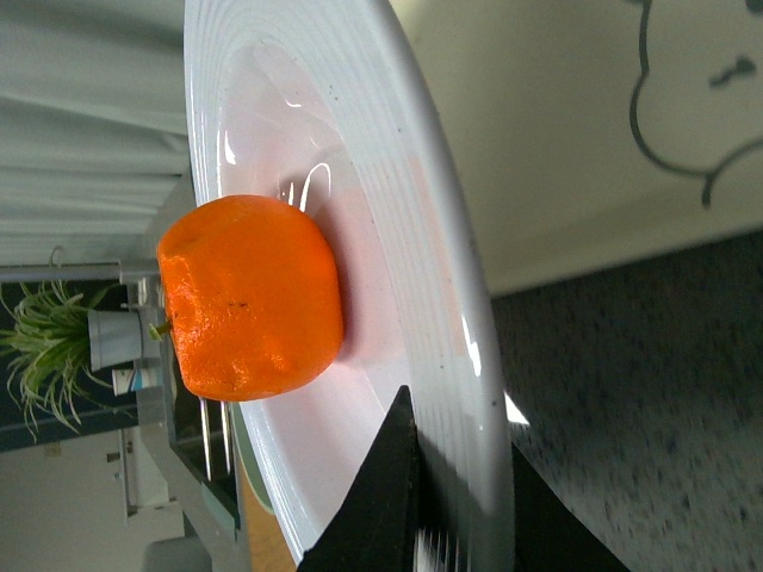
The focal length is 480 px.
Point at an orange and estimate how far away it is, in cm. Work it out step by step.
Position in the image: (247, 267)
Opposite edges: (236, 196), (268, 396)
Size in the image = sqrt((268 - 236)**2 + (396 - 196)**2) = 203 px
Actual size ~ 6.5 cm
Depth = focal length * actual size / size in the image = 480 * 6.5 / 203 = 15.4 cm
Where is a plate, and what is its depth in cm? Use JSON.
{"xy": [377, 179], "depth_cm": 7.2}
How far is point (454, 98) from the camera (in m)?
0.21
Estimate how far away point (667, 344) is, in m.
0.15
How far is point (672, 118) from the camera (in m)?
0.14
